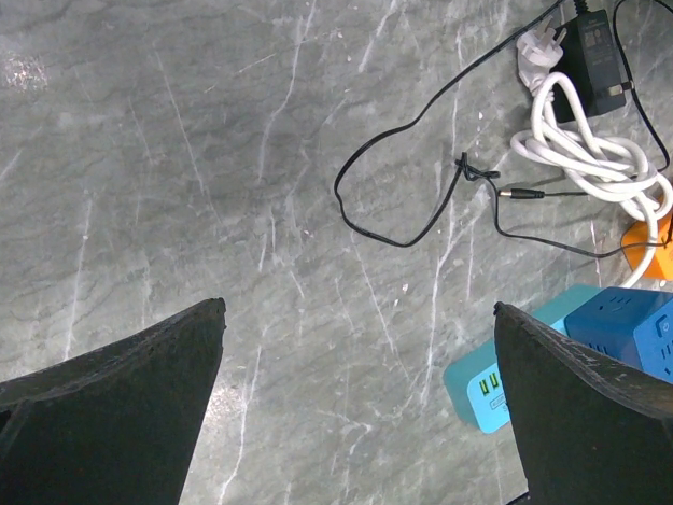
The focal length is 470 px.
- Can you tell if the spot at pixel (72, 281) is more than 17 centimetres away from the camera?
- yes
- What's the as-the-crow-flies distance from the spot at pixel (72, 281) to the spot at pixel (76, 246) (cm)?
- Close to 2.0 centimetres.
- Which object lies further away from the lens, the spot at pixel (243, 50) or the spot at pixel (518, 400)?
- The spot at pixel (243, 50) lies farther out.
- Please report the distance between the lens and the spot at pixel (76, 246). (in cm)
- 27.1 centimetres.
- Please tell me whether the spot at pixel (132, 380) or the spot at pixel (604, 94) is farther from the camera.
- Farther: the spot at pixel (604, 94)
- Could you estimate how far the spot at pixel (558, 378) is from the camera (cm)?
- Maybe 9.2 centimetres.
